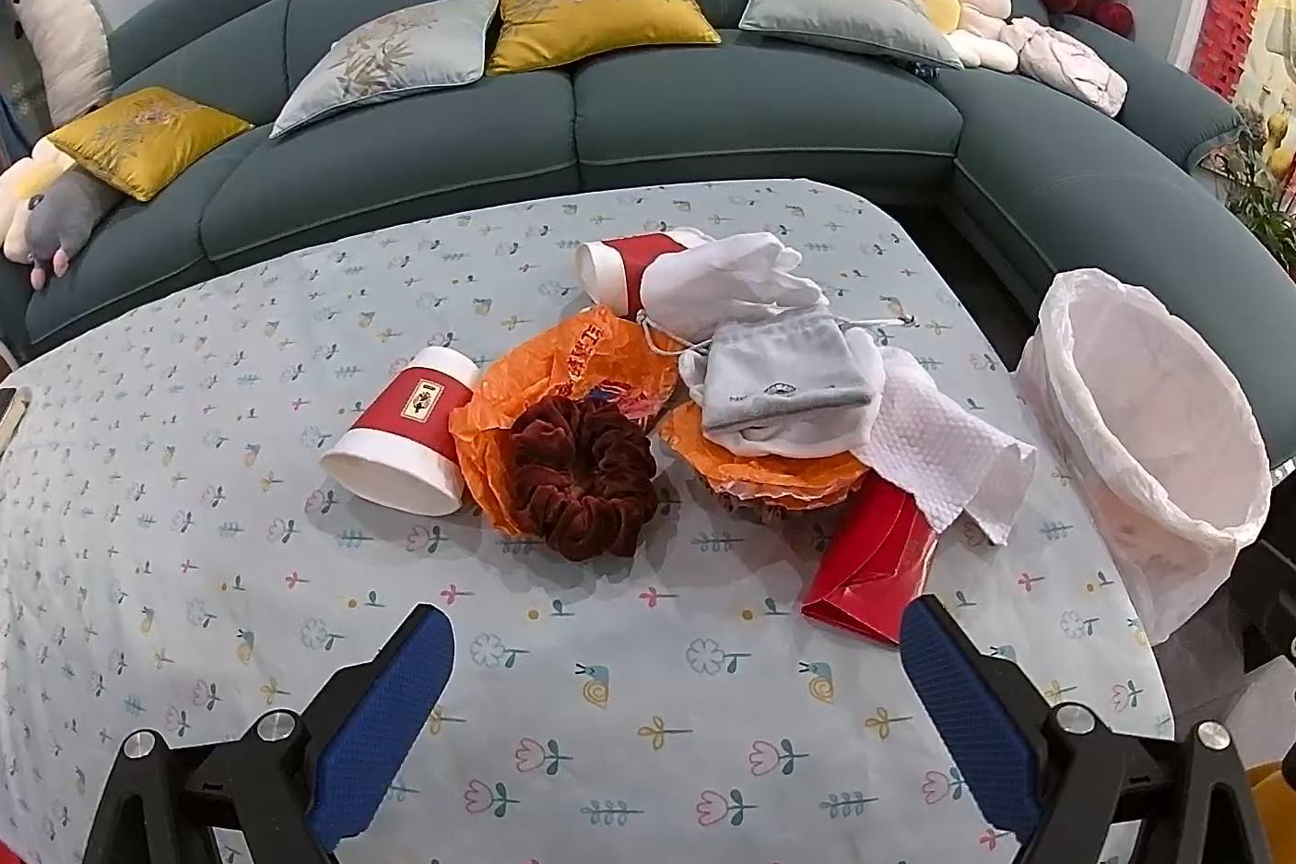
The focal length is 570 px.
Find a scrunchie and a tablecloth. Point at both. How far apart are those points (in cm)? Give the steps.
Scrunchie: pixel (583, 477), depth: about 26.9 cm
Tablecloth: pixel (210, 504), depth: about 27.8 cm
Offset across the image: about 25.9 cm
Depth offset = 27.8 - 26.9 = 0.9 cm
Total distance = sqrt(offset across the image^2 + depth offset^2) = sqrt(25.9^2 + 0.9^2) = 25.9 cm
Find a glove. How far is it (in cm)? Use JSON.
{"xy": [726, 283], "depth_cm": 30.8}
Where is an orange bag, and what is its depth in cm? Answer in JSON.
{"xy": [570, 357], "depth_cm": 31.1}
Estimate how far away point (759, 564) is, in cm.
26.4
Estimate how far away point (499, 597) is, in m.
0.25
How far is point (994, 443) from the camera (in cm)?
22.0
